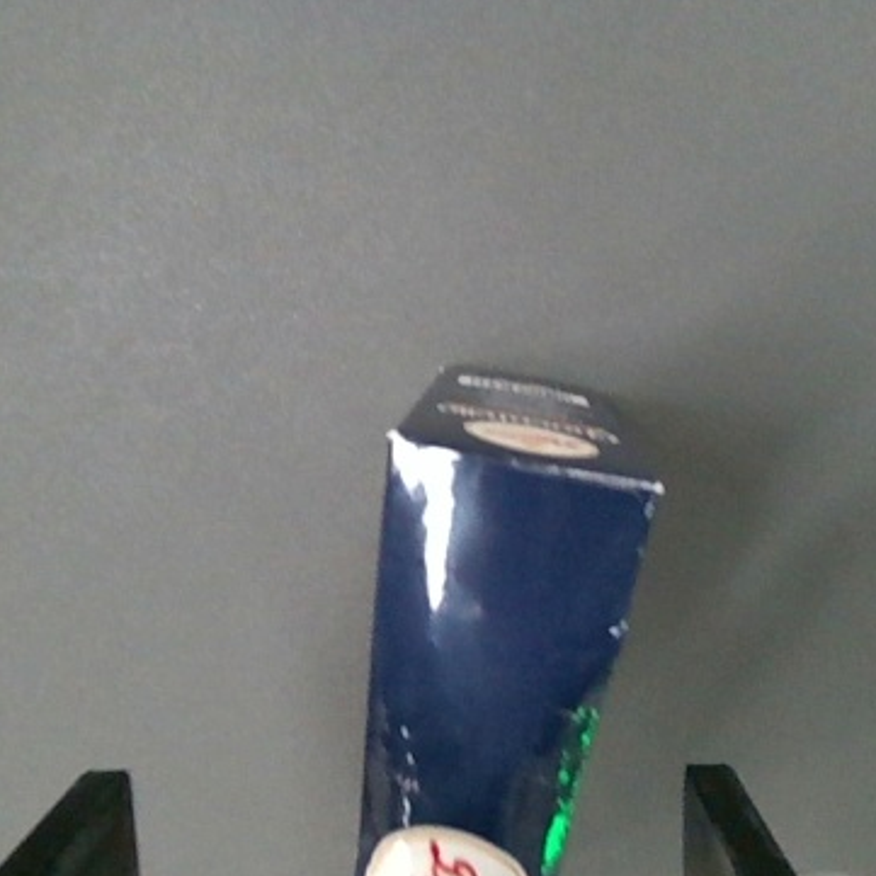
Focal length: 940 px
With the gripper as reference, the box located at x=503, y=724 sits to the right.
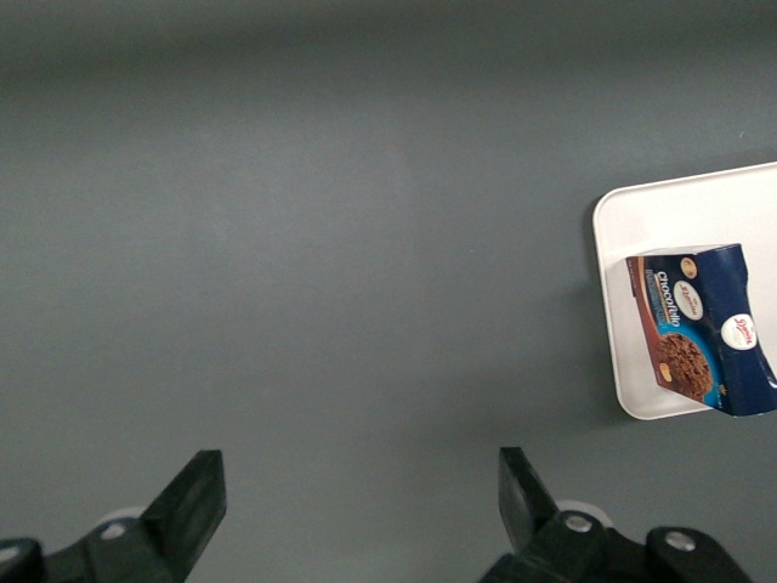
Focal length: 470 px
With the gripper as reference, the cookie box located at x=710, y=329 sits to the right.
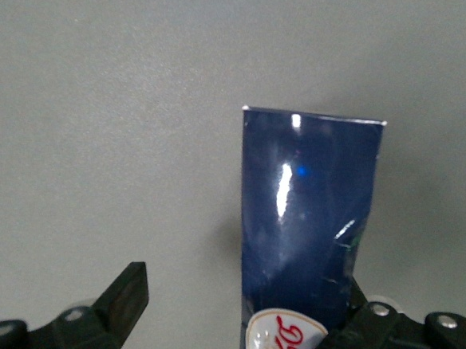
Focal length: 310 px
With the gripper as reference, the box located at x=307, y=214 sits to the right.
